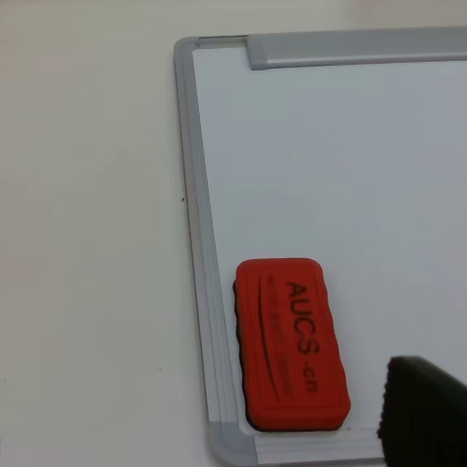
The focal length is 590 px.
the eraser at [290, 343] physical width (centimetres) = 5.7
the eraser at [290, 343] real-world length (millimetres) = 108
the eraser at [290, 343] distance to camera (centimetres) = 34.8
